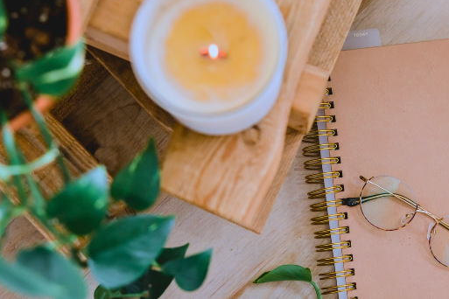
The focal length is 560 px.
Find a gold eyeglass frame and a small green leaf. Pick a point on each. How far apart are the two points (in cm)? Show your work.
Gold eyeglass frame: pixel (410, 218), depth ≈ 57.0 cm
Small green leaf: pixel (127, 248), depth ≈ 33.6 cm
Offset across the image ≈ 21.8 cm
Depth offset = 57.0 − 33.6 = 23.4 cm
Total distance = √(offset across the image² + depth offset²) = √(21.8² + 23.4²) = 32.0 cm
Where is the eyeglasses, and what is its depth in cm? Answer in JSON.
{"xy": [440, 233], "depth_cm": 57.4}
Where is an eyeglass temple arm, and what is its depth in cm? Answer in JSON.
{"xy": [419, 209], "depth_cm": 56.9}
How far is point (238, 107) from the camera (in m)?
0.34
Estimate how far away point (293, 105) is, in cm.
37.6
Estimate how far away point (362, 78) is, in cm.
57.0
